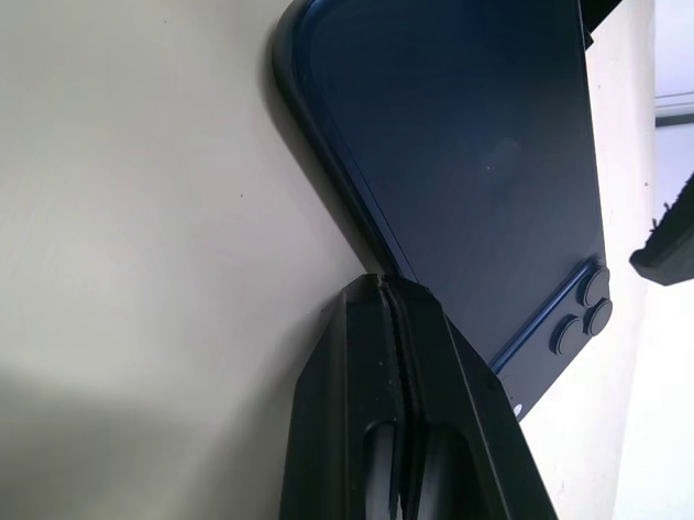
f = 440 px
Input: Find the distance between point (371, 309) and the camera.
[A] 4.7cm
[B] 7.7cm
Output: B
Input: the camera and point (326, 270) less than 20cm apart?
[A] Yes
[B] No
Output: A
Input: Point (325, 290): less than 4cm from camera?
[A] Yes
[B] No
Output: B
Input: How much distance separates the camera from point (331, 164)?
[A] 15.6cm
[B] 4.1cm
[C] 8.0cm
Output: C
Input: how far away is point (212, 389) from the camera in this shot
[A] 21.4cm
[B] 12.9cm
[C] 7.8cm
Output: C
